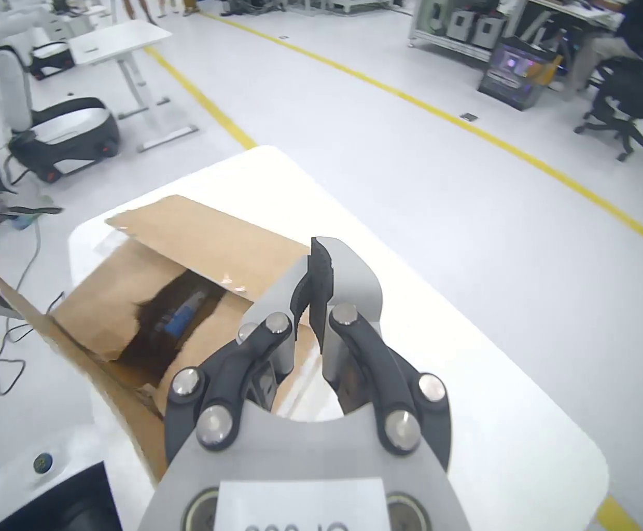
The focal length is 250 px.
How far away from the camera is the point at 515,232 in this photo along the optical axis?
1.300m

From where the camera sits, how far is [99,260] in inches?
20.36

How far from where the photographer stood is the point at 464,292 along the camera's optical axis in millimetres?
1122

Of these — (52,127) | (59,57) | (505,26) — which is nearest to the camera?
(52,127)

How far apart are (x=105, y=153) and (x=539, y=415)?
250.9 centimetres

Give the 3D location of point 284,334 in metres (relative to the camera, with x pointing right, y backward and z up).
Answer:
(-0.013, -0.082, -0.023)

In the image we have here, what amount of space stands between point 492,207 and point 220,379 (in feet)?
5.542

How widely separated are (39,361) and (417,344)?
1529 millimetres

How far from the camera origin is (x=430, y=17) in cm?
252.2

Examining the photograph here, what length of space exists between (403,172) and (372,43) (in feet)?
8.115

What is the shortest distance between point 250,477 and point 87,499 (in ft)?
3.143

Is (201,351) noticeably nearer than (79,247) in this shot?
Yes

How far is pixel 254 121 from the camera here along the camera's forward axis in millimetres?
1906

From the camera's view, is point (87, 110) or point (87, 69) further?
point (87, 69)

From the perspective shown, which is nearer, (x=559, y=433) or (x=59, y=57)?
(x=559, y=433)

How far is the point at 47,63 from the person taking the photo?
2697mm

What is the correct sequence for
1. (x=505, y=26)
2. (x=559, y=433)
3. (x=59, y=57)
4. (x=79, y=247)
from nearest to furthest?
(x=559, y=433) < (x=79, y=247) < (x=505, y=26) < (x=59, y=57)

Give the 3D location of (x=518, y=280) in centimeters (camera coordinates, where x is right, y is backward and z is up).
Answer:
(91.3, -115.4, -7.3)

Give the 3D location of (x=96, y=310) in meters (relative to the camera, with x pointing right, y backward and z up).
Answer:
(-0.265, -0.274, -0.053)

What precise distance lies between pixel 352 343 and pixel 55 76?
17.109ft

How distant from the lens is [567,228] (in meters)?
1.314

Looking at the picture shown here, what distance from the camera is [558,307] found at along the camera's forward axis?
42.61 inches

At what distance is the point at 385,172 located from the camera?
5.102ft
